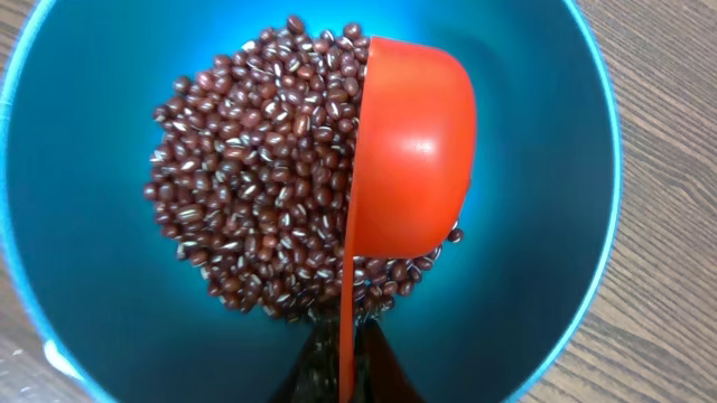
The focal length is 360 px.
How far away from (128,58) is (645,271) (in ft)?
0.88

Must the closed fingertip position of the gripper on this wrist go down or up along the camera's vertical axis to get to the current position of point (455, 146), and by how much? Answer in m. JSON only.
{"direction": "up", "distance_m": 0.050}

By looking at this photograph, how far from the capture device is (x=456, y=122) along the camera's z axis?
10.1 cm

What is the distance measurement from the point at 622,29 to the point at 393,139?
199 mm

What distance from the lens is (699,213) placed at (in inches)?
8.09

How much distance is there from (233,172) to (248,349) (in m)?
0.07

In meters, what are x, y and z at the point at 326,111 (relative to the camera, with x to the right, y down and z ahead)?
(-0.011, -0.035, 0.143)

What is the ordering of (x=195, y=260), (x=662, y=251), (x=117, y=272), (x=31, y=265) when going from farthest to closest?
(x=662, y=251) > (x=195, y=260) > (x=117, y=272) > (x=31, y=265)

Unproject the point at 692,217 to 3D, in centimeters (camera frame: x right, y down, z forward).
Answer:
(19.2, 1.0, 20.5)

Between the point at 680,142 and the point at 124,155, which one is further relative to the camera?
the point at 680,142

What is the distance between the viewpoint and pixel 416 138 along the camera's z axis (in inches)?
3.88

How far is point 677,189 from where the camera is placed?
8.09 inches

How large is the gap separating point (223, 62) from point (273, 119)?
0.03 metres

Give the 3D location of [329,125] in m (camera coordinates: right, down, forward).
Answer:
(-0.010, -0.029, 0.142)

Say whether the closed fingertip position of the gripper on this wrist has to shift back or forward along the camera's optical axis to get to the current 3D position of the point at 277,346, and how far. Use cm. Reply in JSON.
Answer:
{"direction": "forward", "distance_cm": 4.3}

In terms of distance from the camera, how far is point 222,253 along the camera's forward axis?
14.2 centimetres

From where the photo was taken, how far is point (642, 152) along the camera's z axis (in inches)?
8.10

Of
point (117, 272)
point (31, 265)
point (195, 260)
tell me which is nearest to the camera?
point (31, 265)

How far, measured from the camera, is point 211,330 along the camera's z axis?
0.436ft

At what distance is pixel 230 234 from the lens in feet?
0.47

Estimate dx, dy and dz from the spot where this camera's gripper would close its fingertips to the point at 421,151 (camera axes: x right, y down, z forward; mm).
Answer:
(18, -48, 4)

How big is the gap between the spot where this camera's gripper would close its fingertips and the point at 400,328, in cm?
5.4

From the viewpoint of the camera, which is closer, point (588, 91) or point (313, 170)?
point (588, 91)

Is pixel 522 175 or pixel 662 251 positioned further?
pixel 662 251

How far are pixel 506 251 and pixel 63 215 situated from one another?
145 millimetres

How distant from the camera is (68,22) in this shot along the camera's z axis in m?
0.10

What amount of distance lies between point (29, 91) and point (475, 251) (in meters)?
0.15
